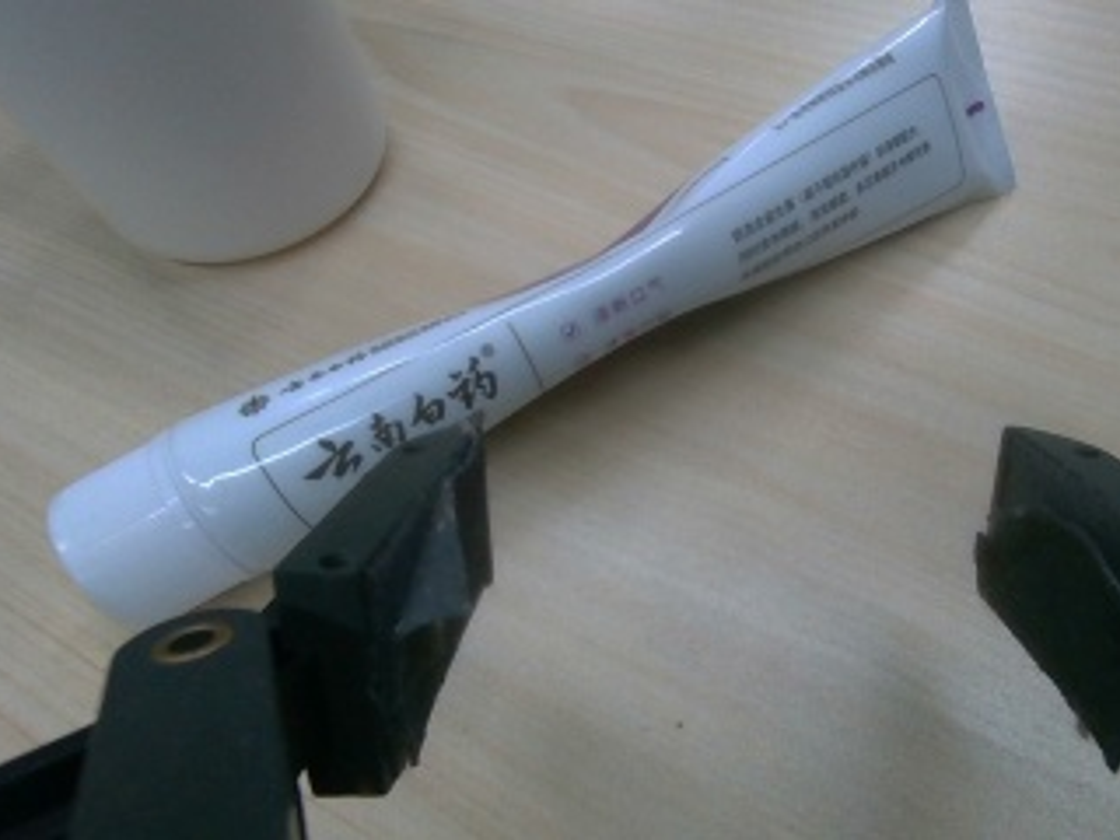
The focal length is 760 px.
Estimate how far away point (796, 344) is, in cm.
16.0
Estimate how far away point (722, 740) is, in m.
0.120
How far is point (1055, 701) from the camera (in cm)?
12.0
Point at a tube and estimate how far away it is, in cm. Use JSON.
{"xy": [540, 344], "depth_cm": 12.9}
